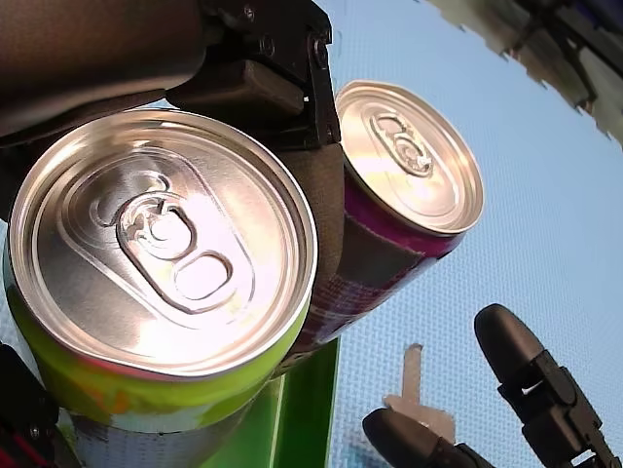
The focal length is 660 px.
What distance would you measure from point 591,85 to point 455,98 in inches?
66.39

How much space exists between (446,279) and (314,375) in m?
0.150

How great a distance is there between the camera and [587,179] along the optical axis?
0.564 metres

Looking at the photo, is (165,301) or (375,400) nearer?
(165,301)

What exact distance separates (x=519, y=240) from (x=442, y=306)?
0.118 m

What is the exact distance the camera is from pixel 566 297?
449mm

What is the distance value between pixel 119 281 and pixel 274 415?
20.6 cm

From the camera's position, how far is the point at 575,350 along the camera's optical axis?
0.425m

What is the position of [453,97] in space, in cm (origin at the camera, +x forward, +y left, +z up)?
(50.6, -15.4, 13.9)

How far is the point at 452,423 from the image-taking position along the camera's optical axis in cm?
33.3

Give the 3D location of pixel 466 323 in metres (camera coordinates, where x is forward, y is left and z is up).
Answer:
(0.382, -0.122, -0.034)

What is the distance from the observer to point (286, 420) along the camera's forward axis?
28.4cm

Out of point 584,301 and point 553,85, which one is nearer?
point 584,301

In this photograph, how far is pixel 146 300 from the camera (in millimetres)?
91

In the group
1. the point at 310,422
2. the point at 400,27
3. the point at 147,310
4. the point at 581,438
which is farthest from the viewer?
the point at 400,27

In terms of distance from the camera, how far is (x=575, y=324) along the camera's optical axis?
440mm

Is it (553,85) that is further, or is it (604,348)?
(553,85)

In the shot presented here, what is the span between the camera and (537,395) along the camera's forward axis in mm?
178

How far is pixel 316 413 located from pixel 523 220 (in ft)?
0.923

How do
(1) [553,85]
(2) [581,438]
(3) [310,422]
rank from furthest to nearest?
(1) [553,85] > (3) [310,422] > (2) [581,438]

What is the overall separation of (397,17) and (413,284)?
281mm

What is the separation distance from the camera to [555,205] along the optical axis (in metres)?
0.506

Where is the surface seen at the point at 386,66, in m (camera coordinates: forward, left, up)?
(0.479, -0.094, 0.154)
